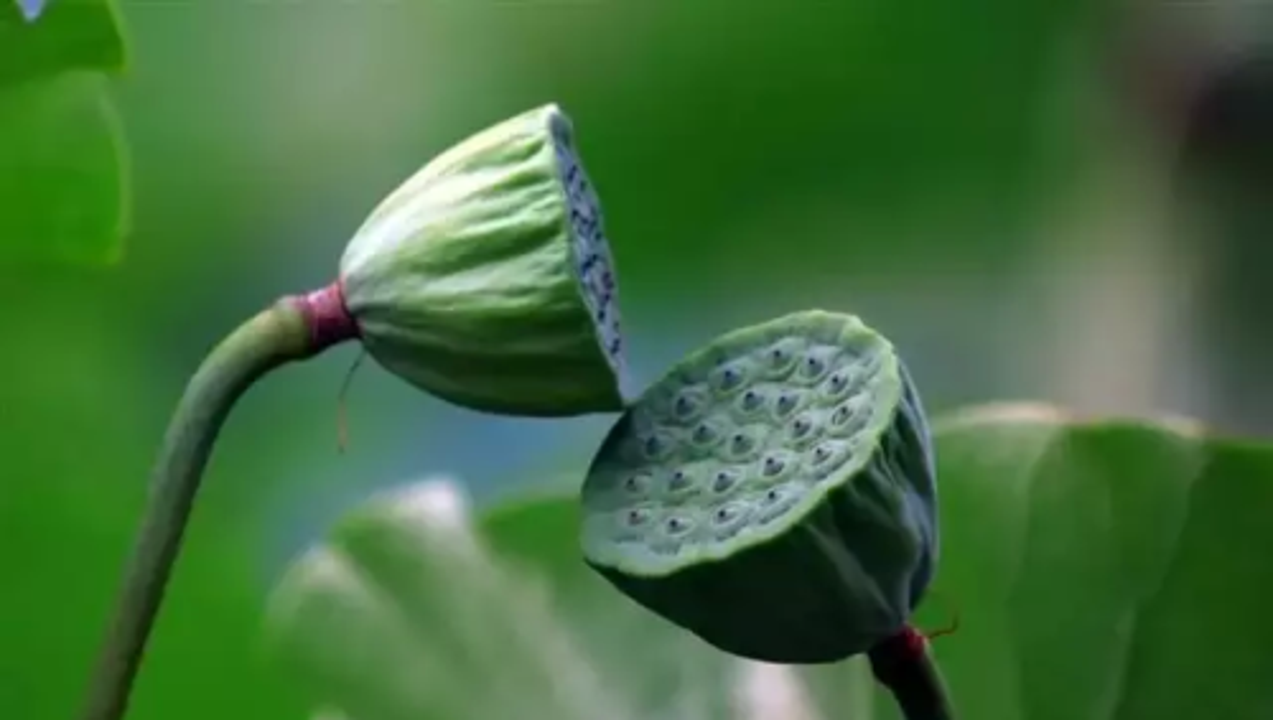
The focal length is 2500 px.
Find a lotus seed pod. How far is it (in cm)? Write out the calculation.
Pixel: (772, 492)
Endpoints: (602, 573), (925, 421)
Apparent span = √((925 - 602)² + (573 - 421)²) = 357 px
True span ≈ 9.5 cm
Depth = focal length · true span / apparent span = 2500 · 9.5 / 357 = 66.5 cm
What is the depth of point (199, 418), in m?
0.72
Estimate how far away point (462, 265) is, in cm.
70.9
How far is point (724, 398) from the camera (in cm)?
70.8
